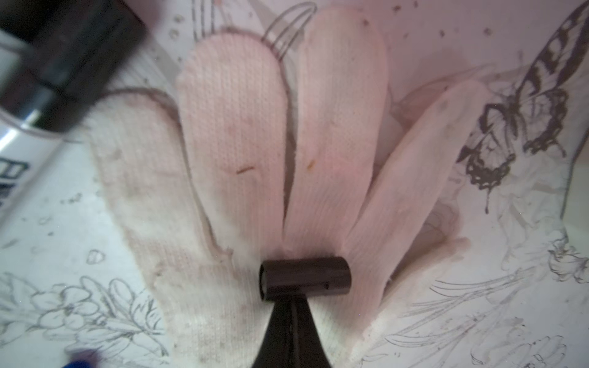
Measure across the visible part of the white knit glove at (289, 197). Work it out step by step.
Actual span ≈ 14.0 cm
Opposite edges: (136, 260), (475, 122)
Apparent span = sqrt((475 - 136)^2 + (260 - 122)^2) = 366 px
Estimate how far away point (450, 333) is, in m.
0.142
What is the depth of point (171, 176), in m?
0.069
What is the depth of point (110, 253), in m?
0.076
